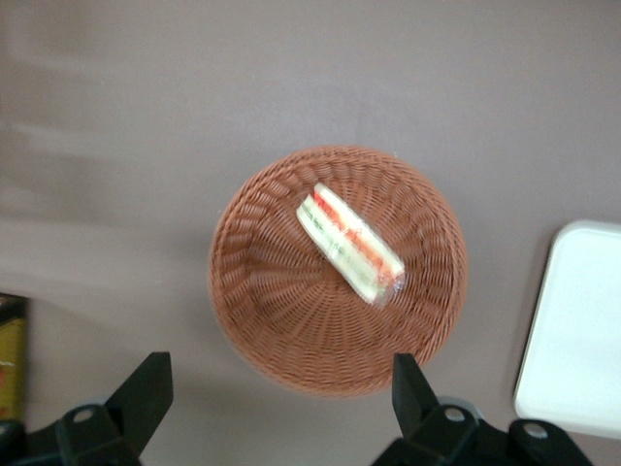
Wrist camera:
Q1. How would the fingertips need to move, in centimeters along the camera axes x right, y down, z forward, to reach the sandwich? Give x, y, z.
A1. (4.9, -4.7, 21.9)

